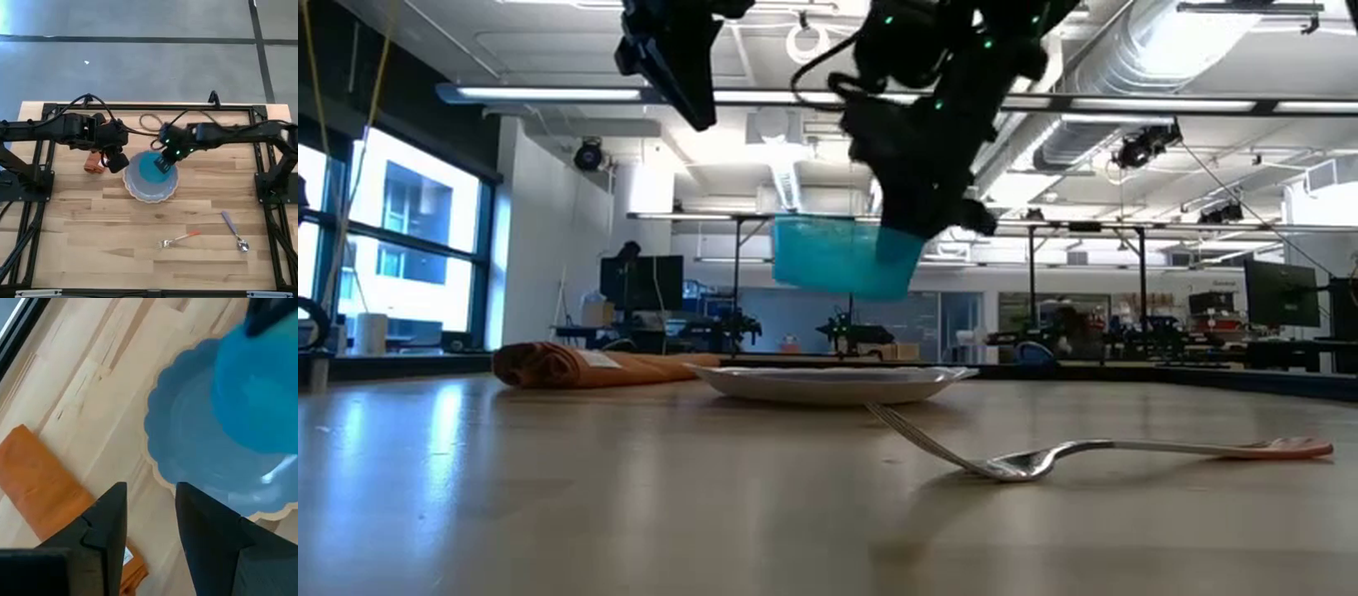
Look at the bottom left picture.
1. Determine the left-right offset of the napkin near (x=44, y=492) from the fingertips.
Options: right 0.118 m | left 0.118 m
left 0.118 m
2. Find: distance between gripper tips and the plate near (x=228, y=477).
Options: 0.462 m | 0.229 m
0.229 m
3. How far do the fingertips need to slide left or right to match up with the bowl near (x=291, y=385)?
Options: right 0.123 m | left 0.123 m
right 0.123 m
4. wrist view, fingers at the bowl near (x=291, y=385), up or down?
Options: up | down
up
